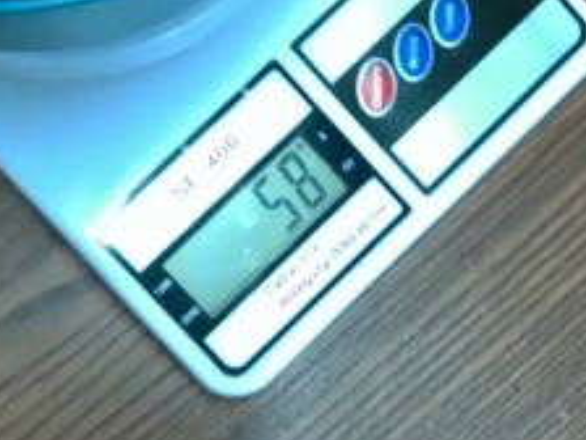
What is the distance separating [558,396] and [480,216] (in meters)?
0.056

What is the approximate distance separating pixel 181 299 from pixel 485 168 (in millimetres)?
92

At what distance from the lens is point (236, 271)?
227mm

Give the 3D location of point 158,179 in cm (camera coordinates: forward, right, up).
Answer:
(22.5, -3.6, 1.1)

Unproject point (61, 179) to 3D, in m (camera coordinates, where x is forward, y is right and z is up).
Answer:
(0.222, -0.061, 0.011)

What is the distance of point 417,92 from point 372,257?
0.047 m

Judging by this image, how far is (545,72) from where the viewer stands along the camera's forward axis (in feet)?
0.823

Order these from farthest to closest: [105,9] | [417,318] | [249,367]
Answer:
[417,318]
[249,367]
[105,9]

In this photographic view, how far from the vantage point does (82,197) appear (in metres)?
0.222

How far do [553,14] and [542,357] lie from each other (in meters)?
0.096

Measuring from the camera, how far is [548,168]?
0.859 feet

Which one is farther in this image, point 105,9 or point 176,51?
point 176,51

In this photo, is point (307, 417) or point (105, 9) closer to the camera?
point (105, 9)

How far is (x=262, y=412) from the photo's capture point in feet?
0.779

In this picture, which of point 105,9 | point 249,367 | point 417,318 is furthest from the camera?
point 417,318

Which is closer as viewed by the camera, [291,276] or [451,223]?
[291,276]

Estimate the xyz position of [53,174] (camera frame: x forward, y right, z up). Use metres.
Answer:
(0.221, -0.063, 0.012)

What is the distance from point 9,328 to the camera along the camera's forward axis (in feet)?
0.763

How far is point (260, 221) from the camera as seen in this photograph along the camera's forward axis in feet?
0.753

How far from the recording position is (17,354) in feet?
0.759

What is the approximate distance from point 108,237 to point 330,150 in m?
0.064

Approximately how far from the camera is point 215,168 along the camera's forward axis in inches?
8.99
